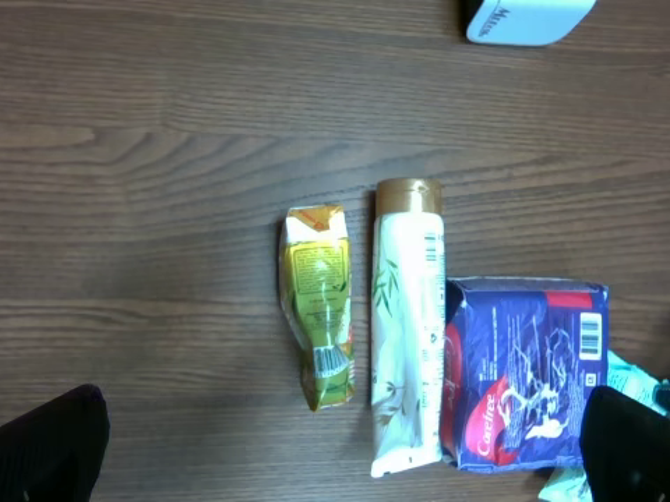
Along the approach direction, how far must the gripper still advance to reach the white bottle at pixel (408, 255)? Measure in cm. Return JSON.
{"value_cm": 20.5}
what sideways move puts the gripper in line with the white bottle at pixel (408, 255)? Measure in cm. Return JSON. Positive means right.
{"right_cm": 4.9}
